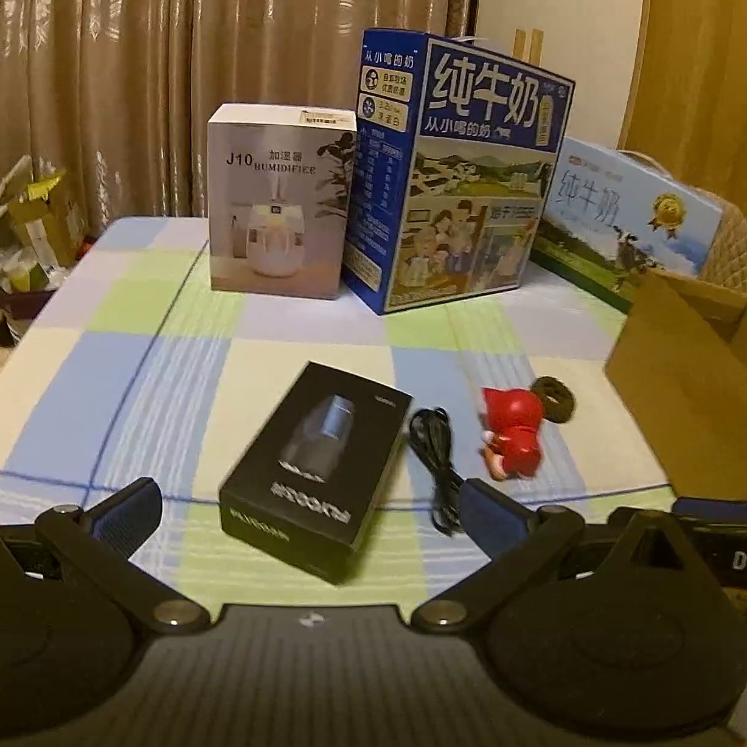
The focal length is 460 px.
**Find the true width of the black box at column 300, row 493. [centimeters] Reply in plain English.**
7.6 centimeters wide.

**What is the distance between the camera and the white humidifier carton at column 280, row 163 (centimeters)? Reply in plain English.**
I'd say 37.1 centimeters.

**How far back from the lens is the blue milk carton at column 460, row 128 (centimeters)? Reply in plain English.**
About 34.5 centimeters.

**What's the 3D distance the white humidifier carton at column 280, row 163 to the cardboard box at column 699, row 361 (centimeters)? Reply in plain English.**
Around 39.8 centimeters.

